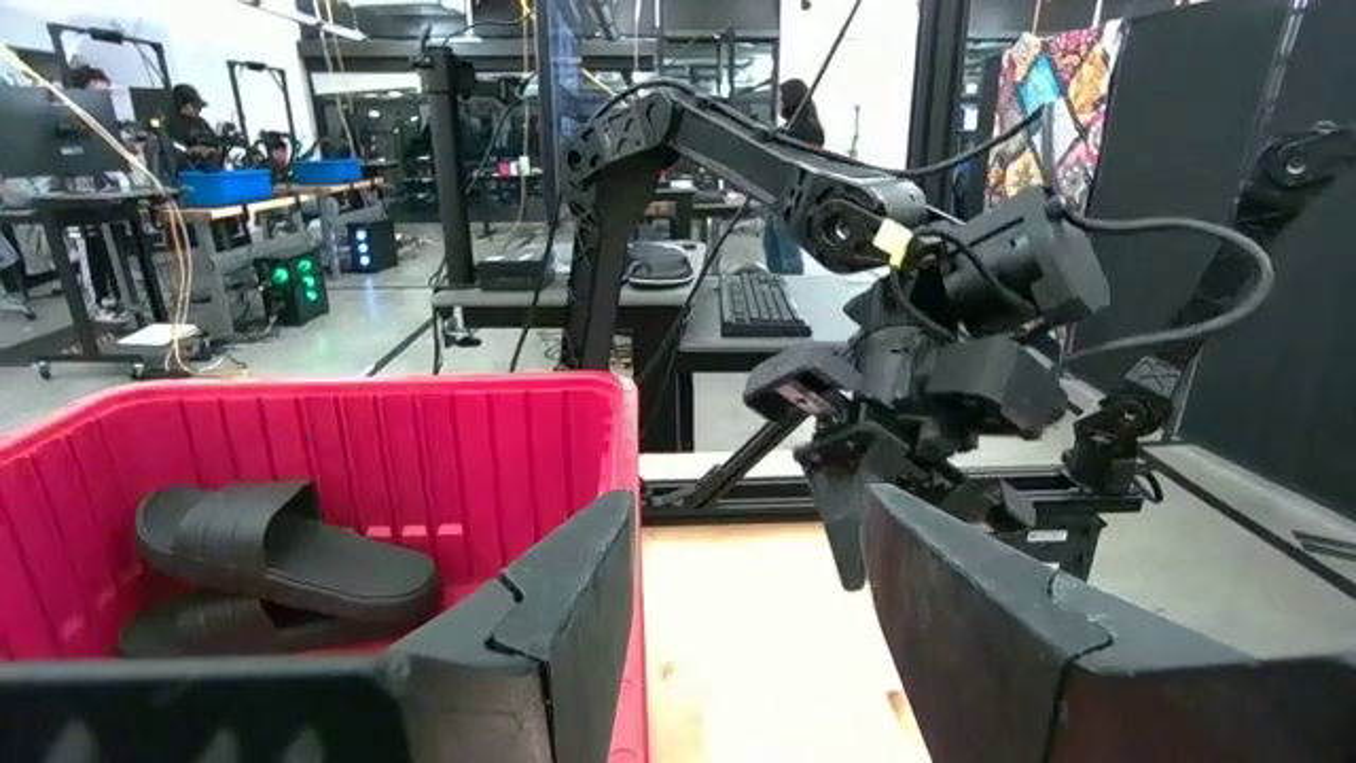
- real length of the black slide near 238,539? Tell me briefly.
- Maybe 229mm.
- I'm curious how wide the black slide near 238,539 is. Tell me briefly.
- About 93mm.
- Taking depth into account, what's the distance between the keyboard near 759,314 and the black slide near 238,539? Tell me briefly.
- About 874mm, straight-line.
